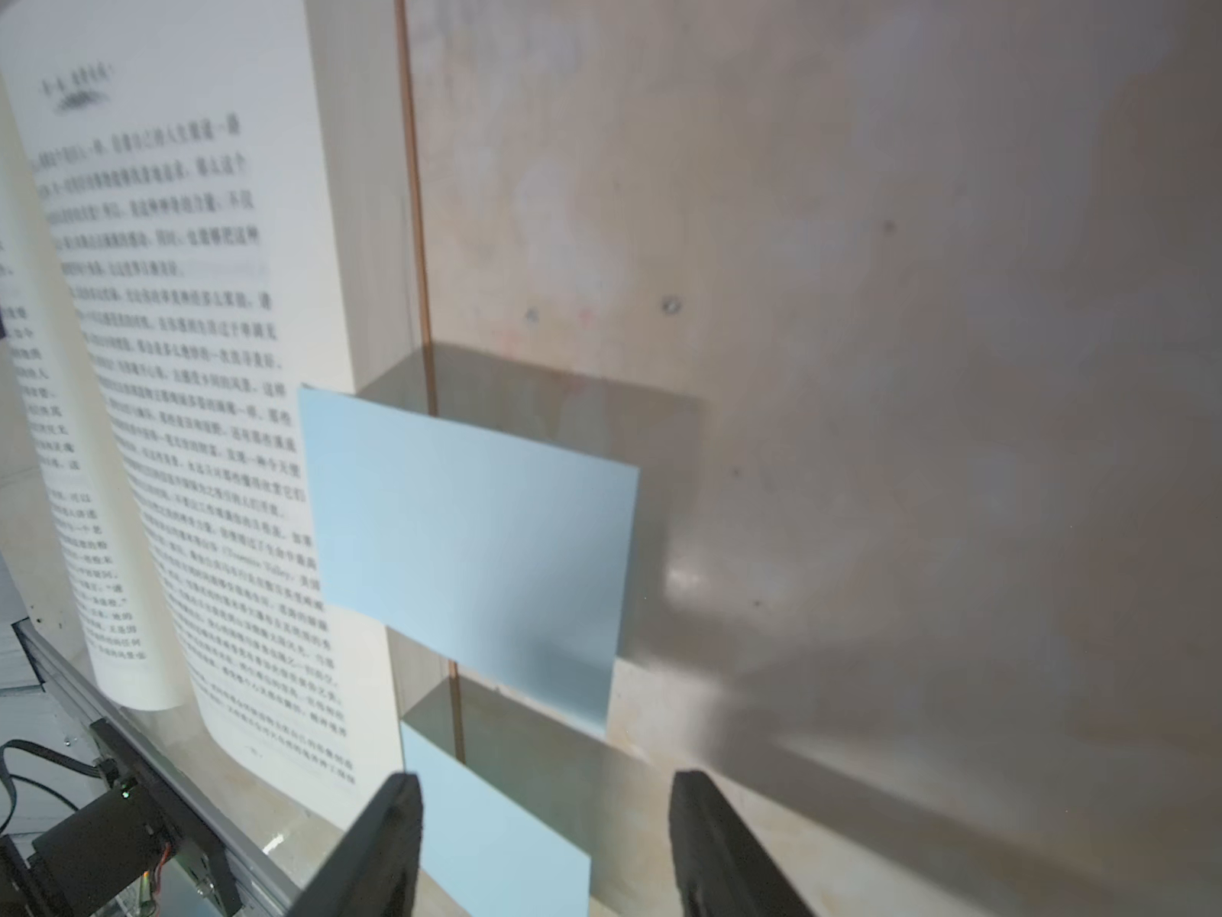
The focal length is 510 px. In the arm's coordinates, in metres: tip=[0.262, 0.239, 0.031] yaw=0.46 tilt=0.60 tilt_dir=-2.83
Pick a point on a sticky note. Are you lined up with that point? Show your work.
Sticky note: pixel (502, 835)
Going straight down, the gripper lands at: (615, 712)
Error right in the picture ≈ -0.026 m
Error up in the picture ≈ -0.046 m
Picture right, in the arm's axes = (cos(yaw), sin(yaw)) = (cos(0.46), sin(0.46)) = (0.896, 0.444)
Picture up, in the arm's axes = (-sin(yaw), cos(yaw)) = (-0.444, 0.896)
Move = error right × picture right + error up × picture up = -0.026 × (0.896, 0.444) + (-0.046) × (-0.444, 0.896) = (-0.003, -0.053) m
New position = tip + move = (0.262, 0.239) + (-0.003, -0.053) = (0.259, 0.186) m
Length of the move = √((-0.003)² + (-0.053)²) = 0.053 m
Lined up (within 0.02 m)? 0.053 ≥ 0.02, so no
